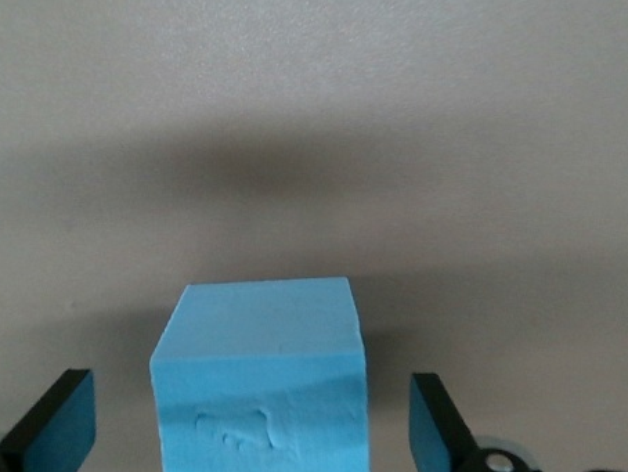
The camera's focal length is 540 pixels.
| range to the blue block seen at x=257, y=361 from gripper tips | 24 mm |
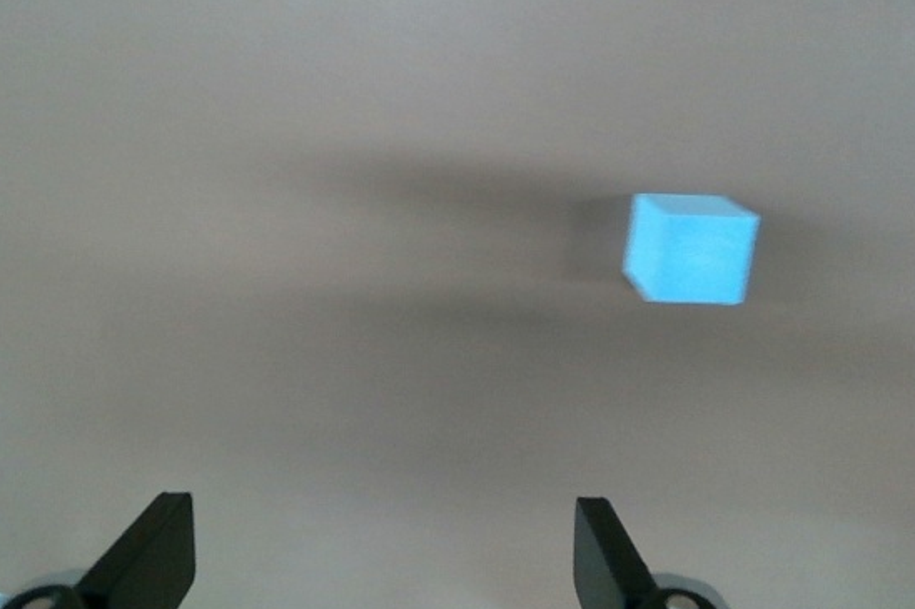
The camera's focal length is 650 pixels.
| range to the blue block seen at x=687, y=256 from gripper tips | 282 mm |
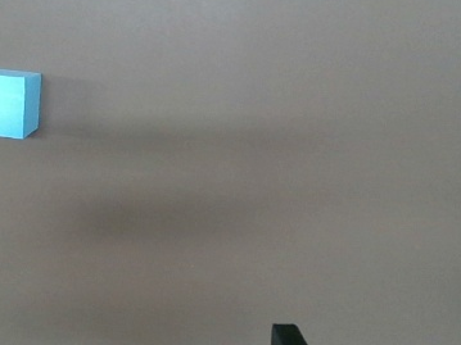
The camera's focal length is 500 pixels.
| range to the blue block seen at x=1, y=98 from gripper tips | 356 mm |
